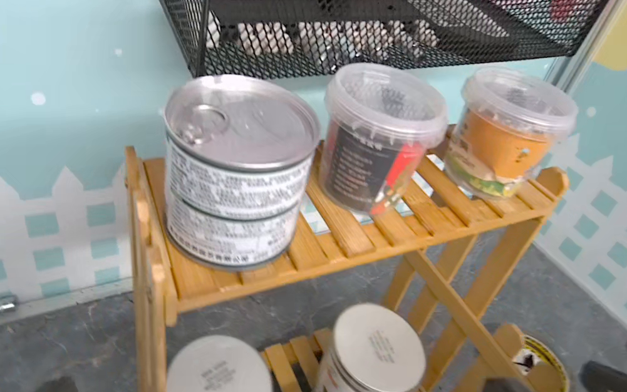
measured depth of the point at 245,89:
21 centimetres
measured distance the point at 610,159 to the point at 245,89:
71 centimetres
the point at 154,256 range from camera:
18 centimetres
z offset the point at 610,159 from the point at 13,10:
41 centimetres
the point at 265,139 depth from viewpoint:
19 centimetres
